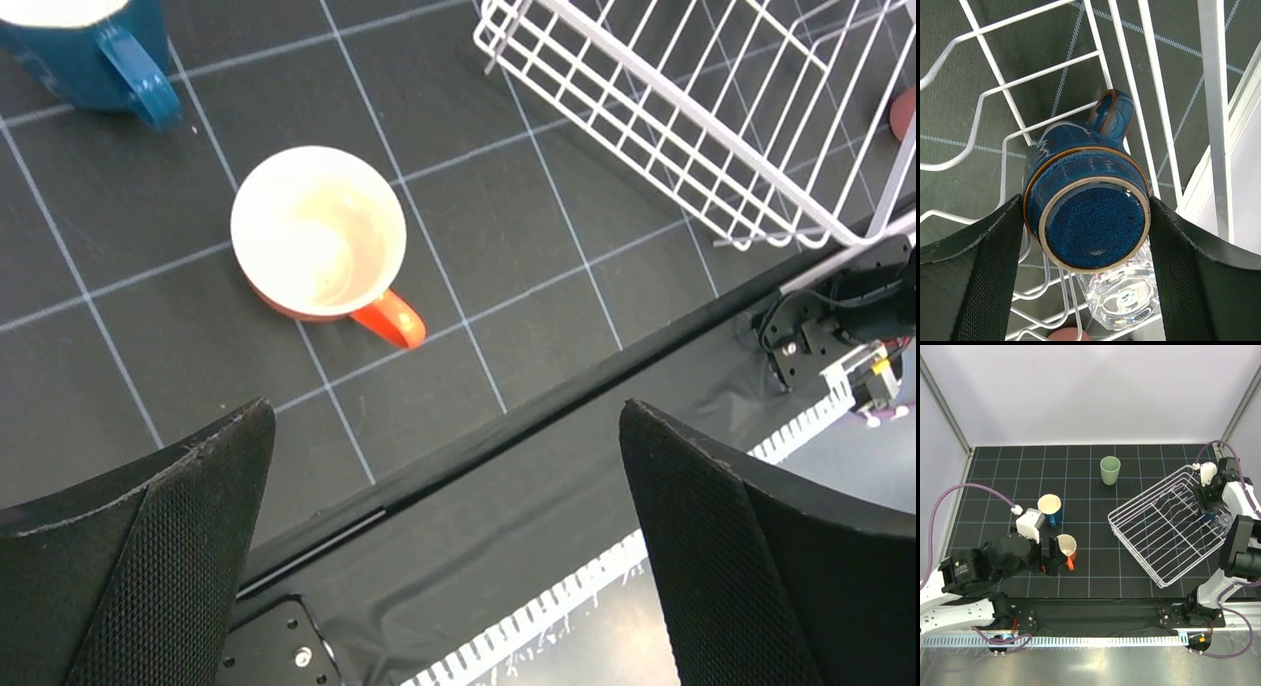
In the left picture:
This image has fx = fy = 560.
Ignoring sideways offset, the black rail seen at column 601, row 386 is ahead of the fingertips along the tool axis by seventeen centimetres.
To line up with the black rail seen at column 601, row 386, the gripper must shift right.
